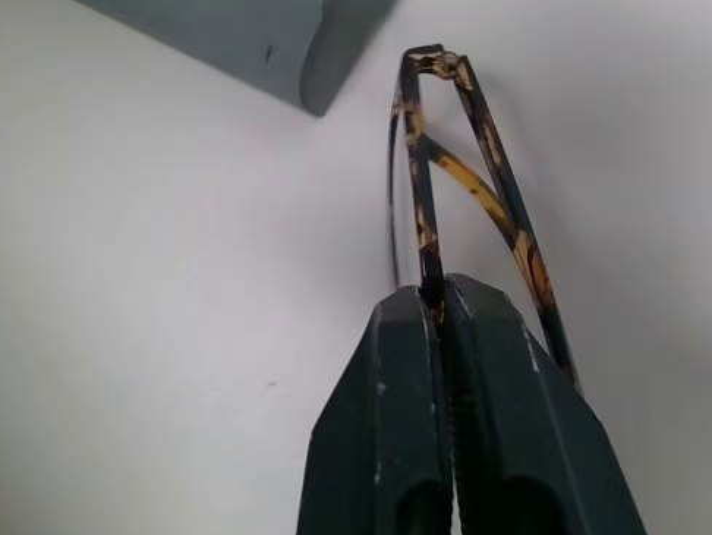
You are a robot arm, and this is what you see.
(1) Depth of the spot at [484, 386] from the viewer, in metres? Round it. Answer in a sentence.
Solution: The distance between the lens and the spot at [484, 386] is 0.07 m.
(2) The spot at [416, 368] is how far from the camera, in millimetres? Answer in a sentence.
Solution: Measured from the camera, the spot at [416, 368] is 68 mm away.
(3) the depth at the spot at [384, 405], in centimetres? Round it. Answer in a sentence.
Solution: Relative to the camera, the spot at [384, 405] sits at a depth of 6 cm.
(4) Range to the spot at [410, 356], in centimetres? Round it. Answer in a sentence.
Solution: From the viewpoint of this photo, the spot at [410, 356] is 7 cm away.
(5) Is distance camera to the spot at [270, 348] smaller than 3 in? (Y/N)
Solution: N.
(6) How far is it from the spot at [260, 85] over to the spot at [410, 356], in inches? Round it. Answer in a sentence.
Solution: The straight-line distance between the spot at [260, 85] and the spot at [410, 356] is 4 in.
